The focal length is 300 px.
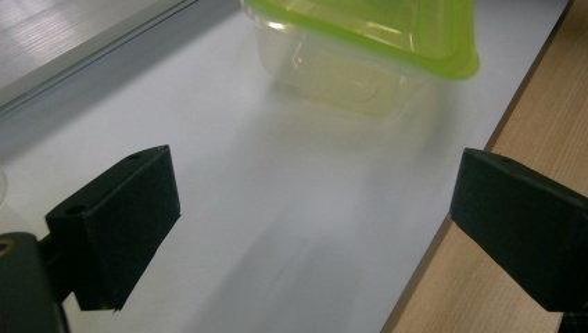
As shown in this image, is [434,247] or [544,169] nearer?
[434,247]

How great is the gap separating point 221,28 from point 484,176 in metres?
0.220

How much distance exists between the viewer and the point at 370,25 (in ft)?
0.762

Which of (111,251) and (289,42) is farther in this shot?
(289,42)

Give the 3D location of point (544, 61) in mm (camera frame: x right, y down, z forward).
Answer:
(183, -77, 219)

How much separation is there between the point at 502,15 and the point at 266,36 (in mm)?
185

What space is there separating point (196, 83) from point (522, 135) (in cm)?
21.2

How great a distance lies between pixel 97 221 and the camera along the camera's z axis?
6.3 centimetres

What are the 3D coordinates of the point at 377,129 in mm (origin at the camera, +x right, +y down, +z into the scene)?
(49, -22, 175)

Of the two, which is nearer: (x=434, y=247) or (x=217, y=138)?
(x=434, y=247)

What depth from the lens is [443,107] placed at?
18.3 centimetres

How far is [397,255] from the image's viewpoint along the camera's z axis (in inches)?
5.29

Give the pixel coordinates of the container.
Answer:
(368, 42)

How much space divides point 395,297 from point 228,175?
9.9 centimetres

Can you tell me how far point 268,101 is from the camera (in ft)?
0.626

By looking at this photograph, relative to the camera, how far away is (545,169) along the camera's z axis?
0.171 metres

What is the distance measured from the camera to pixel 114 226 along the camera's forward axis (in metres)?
0.068

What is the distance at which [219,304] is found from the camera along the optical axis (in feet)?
0.412
